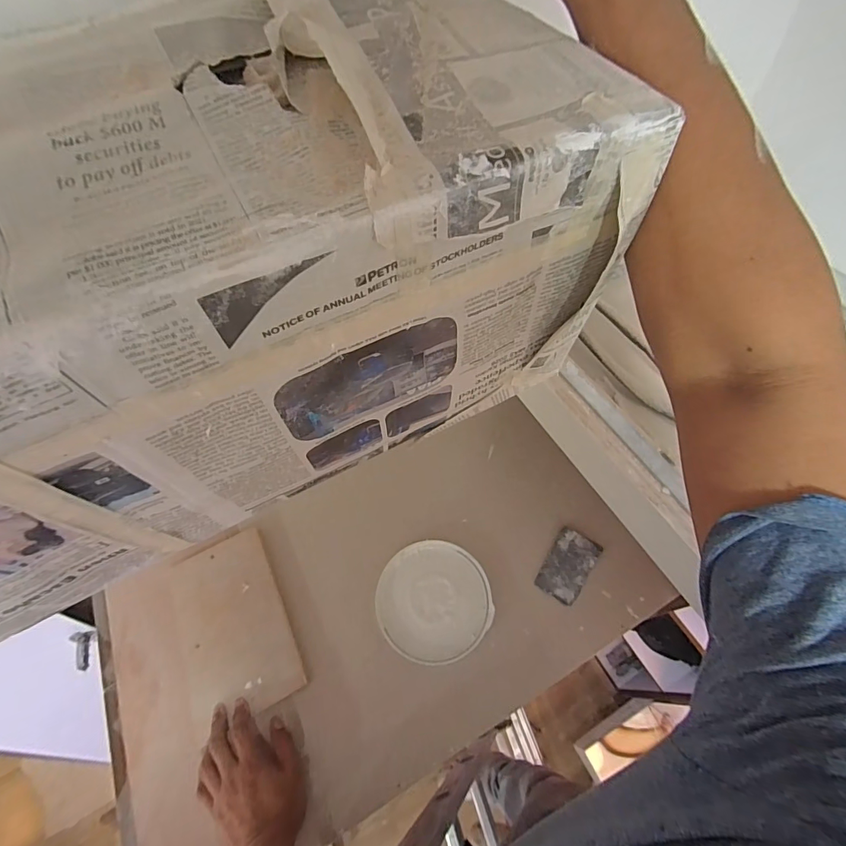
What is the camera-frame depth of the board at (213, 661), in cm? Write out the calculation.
Edge pixels: (130, 577), (195, 766)
True span parallel to the image plane ≈ 30.1 cm
Span in pixels = √((195 − 130)² + (766 − 577)²) = 200 px
Focal length ≈ 410 px
Depth = focal length × true span / span in pixels = 410 × 30.1 / 200 = 61.7 cm
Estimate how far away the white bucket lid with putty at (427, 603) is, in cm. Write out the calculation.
Edge pixels: (434, 540), (434, 666)
True span parallel to the image plane ≈ 19.6 cm
Span in pixels = 666 − 540 = 126 px
Depth = focal length × true span / span in pixels = 410 × 19.6 / 126 = 63.8 cm
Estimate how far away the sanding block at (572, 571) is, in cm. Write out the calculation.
Edge pixels: (584, 534), (550, 596)
True span parallel to the image plane ≈ 11.3 cm
Span in pixels = √((584 − 550)² + (596 − 534)²) = 71 px
Depth = focal length × true span / span in pixels = 410 × 11.3 / 71 = 65.3 cm
